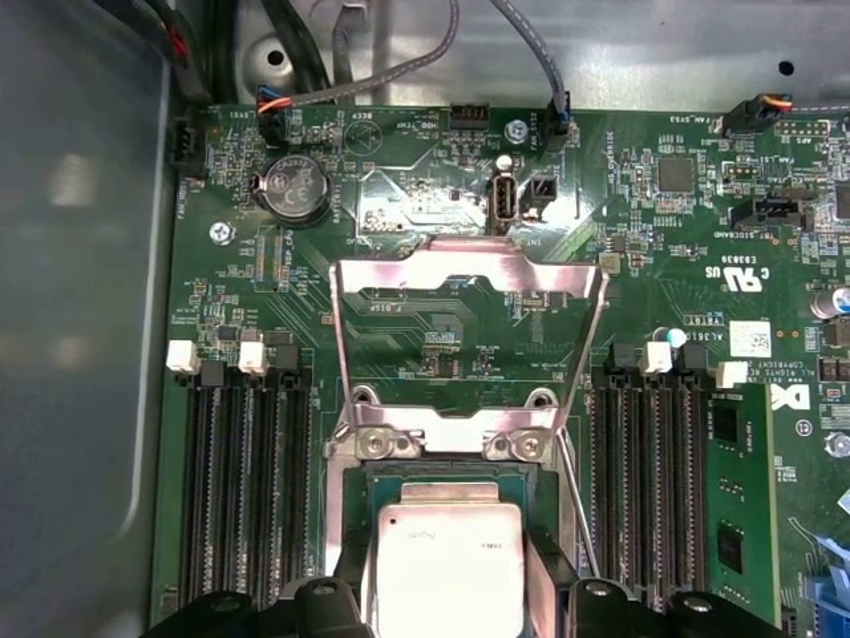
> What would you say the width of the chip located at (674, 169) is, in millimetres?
11 mm
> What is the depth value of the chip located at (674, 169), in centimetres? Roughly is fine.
17 cm
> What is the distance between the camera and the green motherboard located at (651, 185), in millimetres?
170 mm
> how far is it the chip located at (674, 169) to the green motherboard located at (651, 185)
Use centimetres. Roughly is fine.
1 cm
